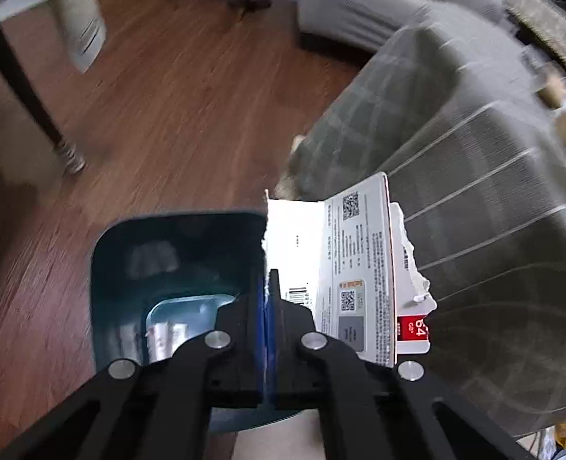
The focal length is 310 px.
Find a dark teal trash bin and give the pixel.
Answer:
[144,264]

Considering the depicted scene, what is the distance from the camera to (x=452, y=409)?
5.4cm

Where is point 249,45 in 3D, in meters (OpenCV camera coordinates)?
(-0.114, -0.667, 0.989)

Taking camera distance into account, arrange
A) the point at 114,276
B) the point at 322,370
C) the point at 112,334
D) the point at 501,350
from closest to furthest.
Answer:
the point at 322,370, the point at 501,350, the point at 112,334, the point at 114,276

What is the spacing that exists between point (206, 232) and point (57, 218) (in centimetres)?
42.8

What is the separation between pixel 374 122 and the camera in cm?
25.5

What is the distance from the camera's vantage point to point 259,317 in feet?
0.304

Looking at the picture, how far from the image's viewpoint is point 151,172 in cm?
65.3

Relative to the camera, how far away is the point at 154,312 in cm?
50.6

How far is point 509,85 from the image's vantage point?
0.164m

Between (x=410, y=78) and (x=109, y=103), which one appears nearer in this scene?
(x=410, y=78)

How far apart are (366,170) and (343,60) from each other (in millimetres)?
1014

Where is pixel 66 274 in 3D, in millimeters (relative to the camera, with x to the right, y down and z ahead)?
(-417, 98, 500)

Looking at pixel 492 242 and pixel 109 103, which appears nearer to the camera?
pixel 492 242

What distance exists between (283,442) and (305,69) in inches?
42.33

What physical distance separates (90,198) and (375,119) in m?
0.599

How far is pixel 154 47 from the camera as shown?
0.872 metres

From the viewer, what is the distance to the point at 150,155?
2.209ft
